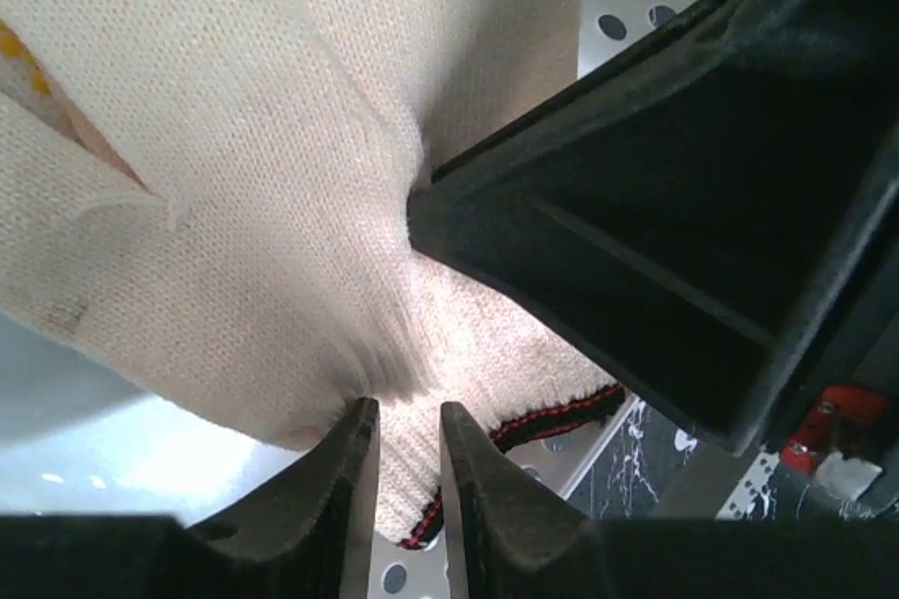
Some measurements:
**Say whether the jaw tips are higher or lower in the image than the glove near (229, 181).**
Lower.

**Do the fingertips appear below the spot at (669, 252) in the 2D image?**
Yes.

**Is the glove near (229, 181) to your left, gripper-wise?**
Yes.

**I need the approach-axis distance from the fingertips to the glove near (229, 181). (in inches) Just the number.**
0.5

